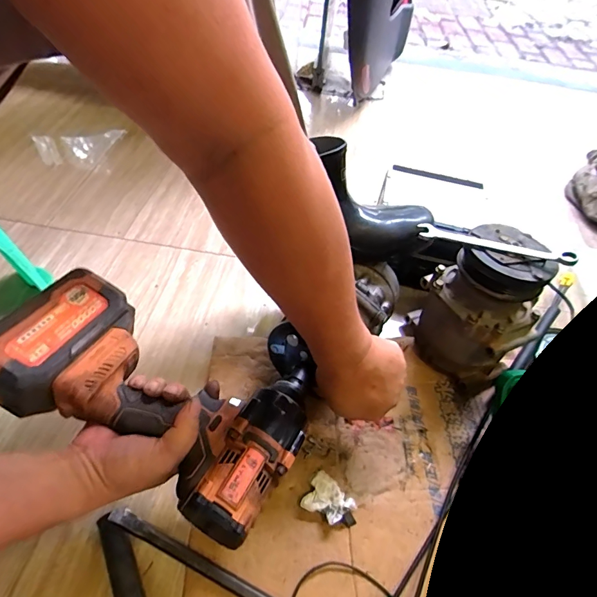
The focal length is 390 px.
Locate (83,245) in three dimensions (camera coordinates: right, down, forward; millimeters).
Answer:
(-373, -92, 674)

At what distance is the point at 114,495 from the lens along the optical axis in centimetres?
31.1

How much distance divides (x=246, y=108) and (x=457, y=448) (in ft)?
1.559

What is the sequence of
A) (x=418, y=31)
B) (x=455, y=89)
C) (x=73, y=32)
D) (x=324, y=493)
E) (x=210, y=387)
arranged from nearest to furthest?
(x=73, y=32) < (x=210, y=387) < (x=324, y=493) < (x=455, y=89) < (x=418, y=31)

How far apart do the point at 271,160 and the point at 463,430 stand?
45.5 cm

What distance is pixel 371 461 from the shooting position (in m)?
0.481

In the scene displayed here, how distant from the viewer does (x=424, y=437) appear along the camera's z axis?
50.2 centimetres

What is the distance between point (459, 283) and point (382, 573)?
1.116 ft

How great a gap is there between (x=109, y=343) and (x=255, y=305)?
296mm

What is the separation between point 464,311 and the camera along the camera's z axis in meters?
0.488

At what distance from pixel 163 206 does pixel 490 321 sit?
0.603 meters

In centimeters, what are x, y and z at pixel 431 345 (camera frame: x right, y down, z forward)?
(18.8, 6.6, 54.7)

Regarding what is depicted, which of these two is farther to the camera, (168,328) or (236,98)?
(168,328)

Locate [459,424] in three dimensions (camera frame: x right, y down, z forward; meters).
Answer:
(0.216, 0.168, 0.521)

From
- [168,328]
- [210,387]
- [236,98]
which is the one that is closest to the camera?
[236,98]

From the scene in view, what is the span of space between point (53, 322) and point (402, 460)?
0.414 meters

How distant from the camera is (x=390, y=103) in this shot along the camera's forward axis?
130.4cm

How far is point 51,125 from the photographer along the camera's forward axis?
3.066 feet

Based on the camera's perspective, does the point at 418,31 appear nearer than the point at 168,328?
No

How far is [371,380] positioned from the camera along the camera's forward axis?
392 millimetres

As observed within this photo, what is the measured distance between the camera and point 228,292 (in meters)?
0.645

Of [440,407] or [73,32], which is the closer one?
[73,32]

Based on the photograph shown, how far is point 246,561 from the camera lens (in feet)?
1.311
